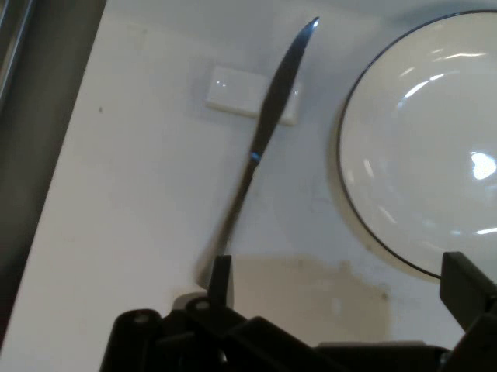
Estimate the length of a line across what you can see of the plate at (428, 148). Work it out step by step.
Physical size: about 16.9 cm
Edge pixels: (417, 29), (417, 268)
Size in pixels = 268 - 29 = 239 px
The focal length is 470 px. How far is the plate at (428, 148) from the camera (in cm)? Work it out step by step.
Distance = focal length * physical size / size in pixels = 470 * 16.9 / 239 = 33.2 cm
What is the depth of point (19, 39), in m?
0.471
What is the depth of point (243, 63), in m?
0.390
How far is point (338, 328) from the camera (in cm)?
35.5
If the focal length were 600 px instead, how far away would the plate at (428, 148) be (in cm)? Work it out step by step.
Distance = focal length * physical size / size in pixels = 600 * 16.9 / 239 = 42.4 cm
